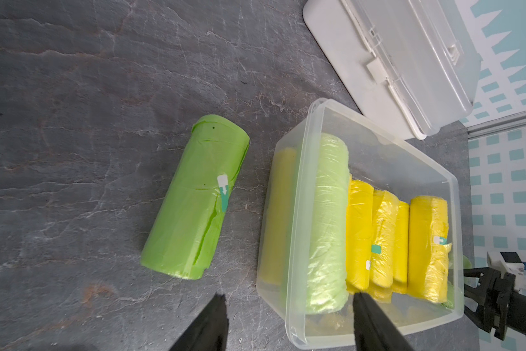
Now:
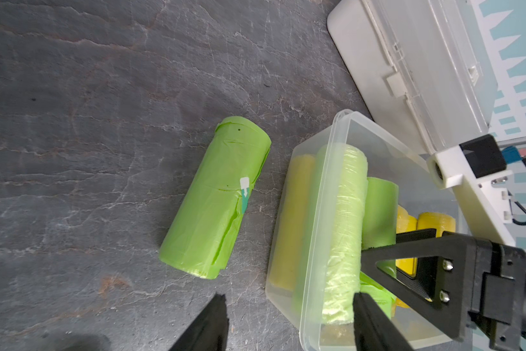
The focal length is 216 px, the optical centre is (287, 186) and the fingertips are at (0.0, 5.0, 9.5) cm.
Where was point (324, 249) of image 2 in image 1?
[305, 240]
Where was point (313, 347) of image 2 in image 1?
[300, 338]
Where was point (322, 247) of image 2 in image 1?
[303, 238]
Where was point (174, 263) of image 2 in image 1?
[154, 266]
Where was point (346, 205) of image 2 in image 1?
[329, 195]
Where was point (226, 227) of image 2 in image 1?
[206, 226]
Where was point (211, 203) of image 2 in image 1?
[188, 204]
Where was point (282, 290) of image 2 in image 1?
[271, 286]
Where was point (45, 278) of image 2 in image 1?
[26, 291]
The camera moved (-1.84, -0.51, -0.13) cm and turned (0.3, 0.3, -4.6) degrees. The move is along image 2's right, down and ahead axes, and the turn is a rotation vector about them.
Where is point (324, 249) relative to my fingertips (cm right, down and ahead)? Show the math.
Same point in image 1: (305, 240)
Lens distortion: small
Without the rotation = (305, 240) rotated by (-0.3, -0.3, 4.6) degrees = (299, 242)
Disparity in x = 299 - 324 = -25 px
Pixels from centre = 299 - 287 = 12 px
Depth = (focal length × move right - pixels from centre × move ahead) / disparity = (216 × (-1.84) - 12 × (-0.13)) / (-25) = (-397.44 - (-1.56)) / (-25) = -395.88 / (-25) = 15.8 cm
Right of the camera ≈ 2.7 cm
Down from the camera ≈ 4.3 cm
Offset = (right, down, depth) - fingertips = (2.7, 4.3, 15.8) - (0.0, 5.0, 9.5) = (2.7, -0.7, 6.3) cm
If I closed now, would that point be between the fingertips? no
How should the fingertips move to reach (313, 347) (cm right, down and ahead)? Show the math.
Same point in image 1: (300, 338)
Lens distortion: small
Without the rotation = (300, 338) rotated by (-0.3, -0.3, 4.6) degrees = (287, 340)
Disparity in x = 287 - 313 = -26 px
Pixels from centre = 287 - 287 = 0 px
Depth = (focal length × move right - pixels from centre × move ahead) / disparity = (216 × (-1.84) - 0 × (-0.13)) / (-26) = (-397.44 - 0) / (-26) = -397.44 / (-26) = 15.3 cm
Right of the camera ≈ 1.9 cm
Down from the camera ≈ 10.7 cm
Offset = (right, down, depth) - fingertips = (1.9, 10.7, 15.3) - (0.0, 5.0, 9.5) = (1.9, 5.7, 5.8) cm
If I closed now, would that point be between the fingertips? no
